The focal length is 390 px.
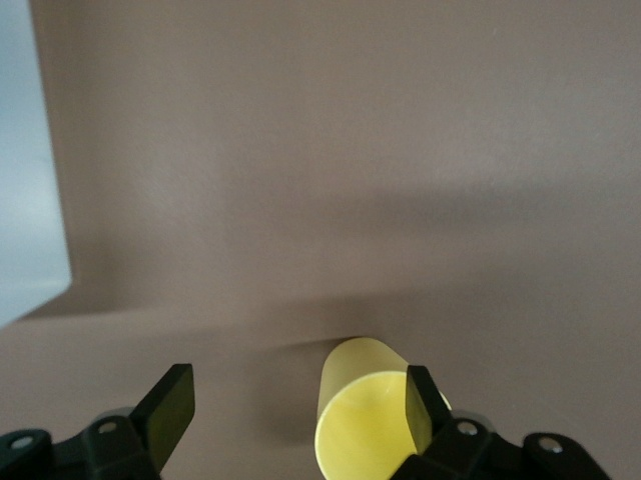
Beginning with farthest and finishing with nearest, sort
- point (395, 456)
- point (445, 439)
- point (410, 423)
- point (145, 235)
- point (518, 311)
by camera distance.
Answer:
1. point (518, 311)
2. point (145, 235)
3. point (395, 456)
4. point (410, 423)
5. point (445, 439)

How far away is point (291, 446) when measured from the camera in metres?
0.28

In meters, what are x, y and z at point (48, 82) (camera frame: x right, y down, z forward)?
(-0.175, -0.103, 0.245)

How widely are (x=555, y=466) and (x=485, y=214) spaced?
0.680ft

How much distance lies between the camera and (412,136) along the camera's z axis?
0.26 meters

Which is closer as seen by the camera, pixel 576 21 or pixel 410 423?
pixel 410 423

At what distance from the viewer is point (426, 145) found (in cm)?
26.6

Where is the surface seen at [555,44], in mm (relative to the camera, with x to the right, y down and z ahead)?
(159, -137, 264)

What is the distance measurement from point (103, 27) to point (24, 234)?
14.4cm

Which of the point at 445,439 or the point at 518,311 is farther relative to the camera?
the point at 518,311

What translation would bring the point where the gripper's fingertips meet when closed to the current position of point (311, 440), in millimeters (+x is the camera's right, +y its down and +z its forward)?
(2, 82, 119)

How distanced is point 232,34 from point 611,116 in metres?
0.27

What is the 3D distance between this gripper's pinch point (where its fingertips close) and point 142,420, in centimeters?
6.6

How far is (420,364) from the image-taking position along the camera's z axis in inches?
11.15

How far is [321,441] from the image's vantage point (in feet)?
0.66

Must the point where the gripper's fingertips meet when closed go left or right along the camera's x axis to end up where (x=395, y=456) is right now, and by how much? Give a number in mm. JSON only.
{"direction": "right", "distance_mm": 53}

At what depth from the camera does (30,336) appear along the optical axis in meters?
0.26

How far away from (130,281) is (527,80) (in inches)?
12.00

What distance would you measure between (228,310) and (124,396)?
0.314 ft

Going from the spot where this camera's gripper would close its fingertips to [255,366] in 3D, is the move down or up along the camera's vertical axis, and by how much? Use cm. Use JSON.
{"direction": "down", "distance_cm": 2.4}

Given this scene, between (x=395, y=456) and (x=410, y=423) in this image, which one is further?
(x=395, y=456)

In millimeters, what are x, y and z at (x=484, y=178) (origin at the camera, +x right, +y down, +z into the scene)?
(113, -46, 271)

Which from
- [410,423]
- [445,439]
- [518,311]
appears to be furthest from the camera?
[518,311]

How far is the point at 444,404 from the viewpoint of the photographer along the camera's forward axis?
12.1cm

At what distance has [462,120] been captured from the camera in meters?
0.27

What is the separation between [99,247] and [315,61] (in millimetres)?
190

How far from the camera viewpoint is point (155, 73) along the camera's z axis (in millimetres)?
249
